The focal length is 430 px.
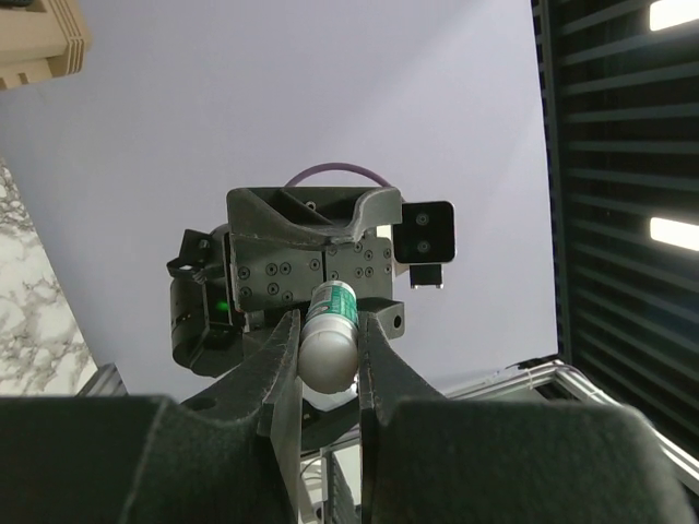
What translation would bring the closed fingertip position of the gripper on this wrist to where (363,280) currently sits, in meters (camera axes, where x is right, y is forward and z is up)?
(0.013, 0.107, 0.011)

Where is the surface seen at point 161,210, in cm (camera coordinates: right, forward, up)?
(-34.9, 77.3, 10.4)

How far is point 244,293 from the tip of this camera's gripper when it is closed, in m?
0.08

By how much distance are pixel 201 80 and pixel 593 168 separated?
2.46m

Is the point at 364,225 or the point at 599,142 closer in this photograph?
the point at 364,225

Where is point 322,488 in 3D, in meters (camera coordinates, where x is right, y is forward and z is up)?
(-0.058, 0.806, -0.419)

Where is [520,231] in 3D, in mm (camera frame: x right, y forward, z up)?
(348, 890, 73)

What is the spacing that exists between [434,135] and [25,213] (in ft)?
2.37

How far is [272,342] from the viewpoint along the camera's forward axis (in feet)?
0.37

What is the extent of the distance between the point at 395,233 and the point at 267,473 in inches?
9.25

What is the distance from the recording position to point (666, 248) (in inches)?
87.92

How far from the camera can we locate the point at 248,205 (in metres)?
0.19

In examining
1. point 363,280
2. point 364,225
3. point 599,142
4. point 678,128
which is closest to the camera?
point 364,225

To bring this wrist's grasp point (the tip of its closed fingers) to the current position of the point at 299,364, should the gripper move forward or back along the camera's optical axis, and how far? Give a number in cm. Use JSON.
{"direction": "back", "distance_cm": 4.9}

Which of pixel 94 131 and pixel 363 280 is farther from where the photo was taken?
pixel 94 131

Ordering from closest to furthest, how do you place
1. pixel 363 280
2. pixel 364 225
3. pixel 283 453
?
pixel 283 453 → pixel 364 225 → pixel 363 280

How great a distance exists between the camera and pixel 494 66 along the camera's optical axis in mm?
790

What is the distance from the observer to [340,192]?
0.763 ft

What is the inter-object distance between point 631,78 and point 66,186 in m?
2.48

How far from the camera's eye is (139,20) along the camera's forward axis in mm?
689

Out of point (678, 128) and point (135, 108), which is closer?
point (135, 108)

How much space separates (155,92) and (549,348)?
3.163ft

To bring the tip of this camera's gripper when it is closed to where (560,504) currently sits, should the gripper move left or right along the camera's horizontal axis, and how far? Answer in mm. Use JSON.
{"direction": "right", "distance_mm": 21}

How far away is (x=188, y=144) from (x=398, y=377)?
766 millimetres

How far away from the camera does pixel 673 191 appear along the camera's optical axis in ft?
6.94

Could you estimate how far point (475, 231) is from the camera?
875mm

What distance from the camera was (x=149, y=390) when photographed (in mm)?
862
